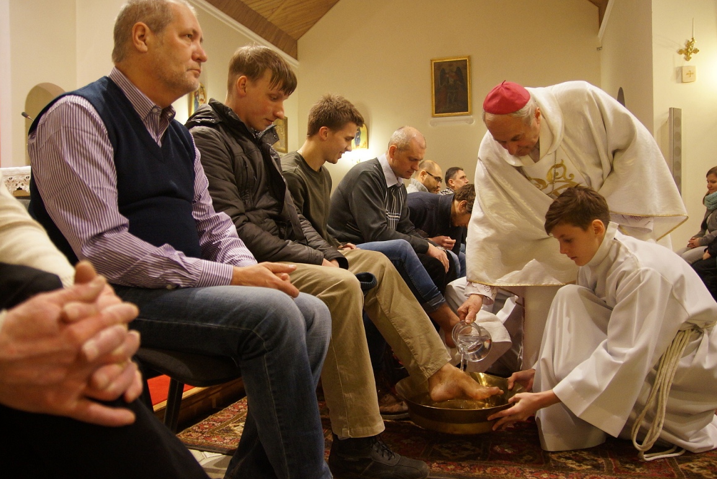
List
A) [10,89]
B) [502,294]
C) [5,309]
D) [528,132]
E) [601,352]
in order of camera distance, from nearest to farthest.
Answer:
1. [5,309]
2. [601,352]
3. [528,132]
4. [502,294]
5. [10,89]

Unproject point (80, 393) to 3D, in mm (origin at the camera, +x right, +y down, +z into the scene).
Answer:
(-347, 192, 721)

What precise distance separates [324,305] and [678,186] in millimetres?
4898

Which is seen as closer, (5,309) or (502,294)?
(5,309)

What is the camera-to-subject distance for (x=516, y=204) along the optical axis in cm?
286

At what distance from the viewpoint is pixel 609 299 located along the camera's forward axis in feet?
7.36

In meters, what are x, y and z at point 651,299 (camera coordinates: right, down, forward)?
(1.05, 0.21, 2.06)

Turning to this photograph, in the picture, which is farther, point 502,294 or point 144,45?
point 502,294

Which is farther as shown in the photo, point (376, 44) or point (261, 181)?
point (376, 44)

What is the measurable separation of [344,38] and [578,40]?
4008 mm

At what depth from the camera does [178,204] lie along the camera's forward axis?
1.53m

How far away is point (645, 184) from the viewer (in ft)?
8.63

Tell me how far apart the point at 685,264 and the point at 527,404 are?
0.86m

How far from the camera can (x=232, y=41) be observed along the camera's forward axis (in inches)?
336

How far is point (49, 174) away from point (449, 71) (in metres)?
9.26

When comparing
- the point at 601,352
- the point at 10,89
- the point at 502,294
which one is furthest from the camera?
the point at 10,89

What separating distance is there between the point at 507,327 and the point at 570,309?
0.91 meters

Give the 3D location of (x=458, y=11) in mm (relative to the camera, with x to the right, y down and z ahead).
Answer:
(1708, -3904, 9883)

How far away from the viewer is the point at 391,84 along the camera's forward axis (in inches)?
400

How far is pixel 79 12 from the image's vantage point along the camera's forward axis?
6.87 m

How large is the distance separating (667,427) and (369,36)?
30.5 ft

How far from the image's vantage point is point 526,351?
2801 mm

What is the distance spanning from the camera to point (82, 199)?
1.28 meters
